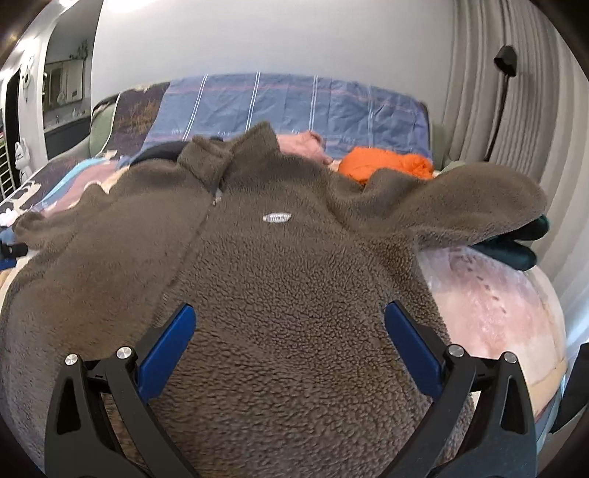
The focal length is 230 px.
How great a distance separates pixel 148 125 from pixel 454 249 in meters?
1.378

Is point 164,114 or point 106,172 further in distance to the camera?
point 164,114

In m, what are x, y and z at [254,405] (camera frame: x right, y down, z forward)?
(-0.022, 0.098, 0.104)

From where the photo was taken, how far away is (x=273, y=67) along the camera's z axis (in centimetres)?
97.4

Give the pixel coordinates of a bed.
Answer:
[508,313]

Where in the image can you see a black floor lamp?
(503, 70)

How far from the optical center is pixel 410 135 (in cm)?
99.6

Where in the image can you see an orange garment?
(387, 164)

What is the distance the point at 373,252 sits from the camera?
0.798 feet

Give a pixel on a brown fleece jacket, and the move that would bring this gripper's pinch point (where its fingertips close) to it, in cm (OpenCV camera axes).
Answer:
[280, 279], offset (-1.3, 0.5, 9.0)

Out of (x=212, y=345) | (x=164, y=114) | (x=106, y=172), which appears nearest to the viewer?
(x=212, y=345)

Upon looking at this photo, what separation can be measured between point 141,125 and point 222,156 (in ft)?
3.384

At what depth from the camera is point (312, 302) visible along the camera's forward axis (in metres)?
0.196

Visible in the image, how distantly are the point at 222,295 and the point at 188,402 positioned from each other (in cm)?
10.8

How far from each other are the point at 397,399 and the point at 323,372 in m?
0.055

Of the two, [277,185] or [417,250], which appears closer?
[417,250]

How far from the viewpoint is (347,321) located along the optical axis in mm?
175

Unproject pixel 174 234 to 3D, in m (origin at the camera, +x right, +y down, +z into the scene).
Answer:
(-0.156, -0.005, 0.271)

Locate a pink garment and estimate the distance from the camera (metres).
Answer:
[306, 145], 0.440 metres

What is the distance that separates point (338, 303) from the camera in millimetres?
193

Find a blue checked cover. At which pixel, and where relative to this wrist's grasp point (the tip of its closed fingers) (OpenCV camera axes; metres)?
(295, 105), offset (0.012, -0.688, 0.844)

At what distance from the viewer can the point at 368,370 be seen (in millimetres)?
133

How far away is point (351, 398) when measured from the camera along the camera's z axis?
110 mm
